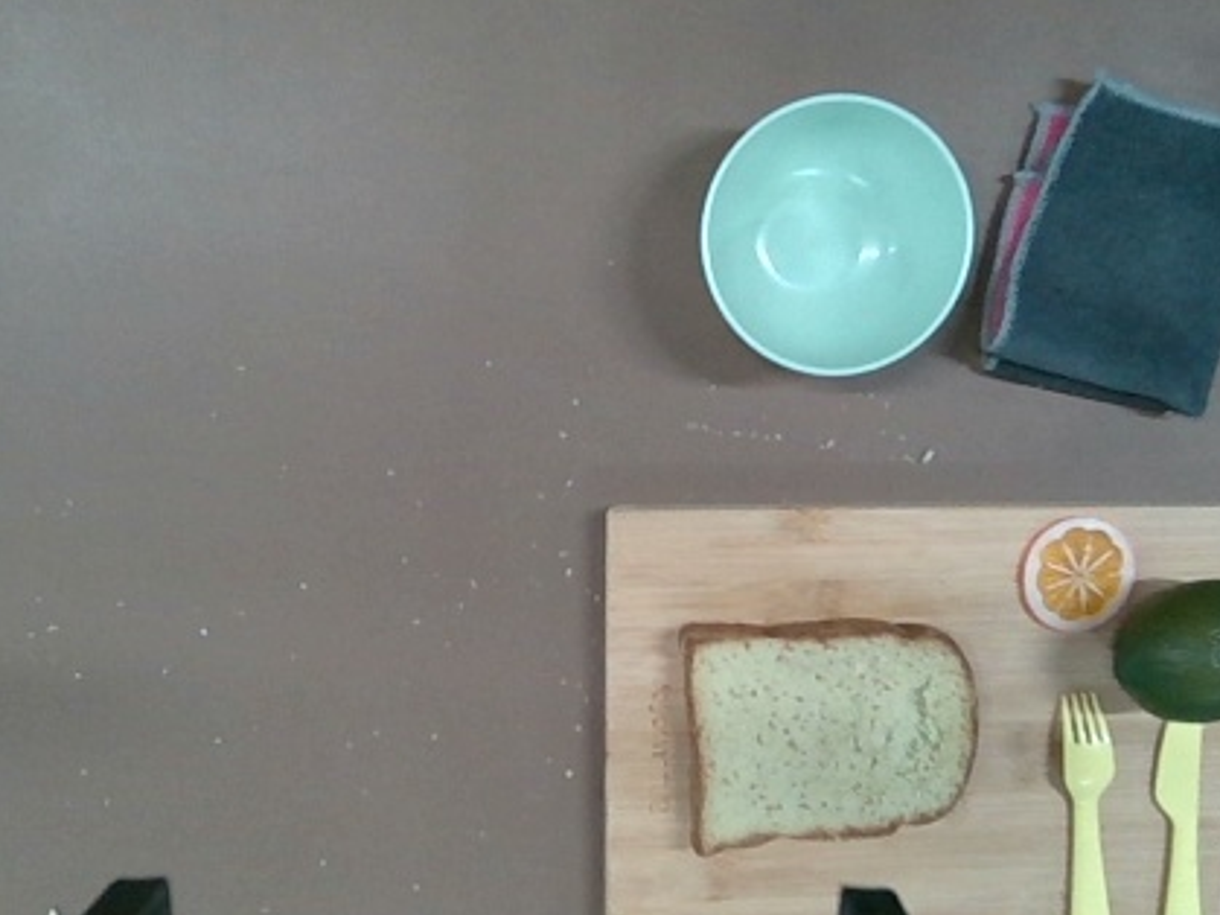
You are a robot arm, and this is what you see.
How wide should I open the fingers to get around the slice seen at (831,729)? Reply in plain English.
It measures about 14.0 cm.
distance from camera to the yellow fork seen at (1084,724)? Reply in plain English.
That's 56.3 cm.
The cutting board seen at (979,878) is how far from the yellow fork seen at (1084,724)? Reply in plain English.
Just about 9.8 cm.
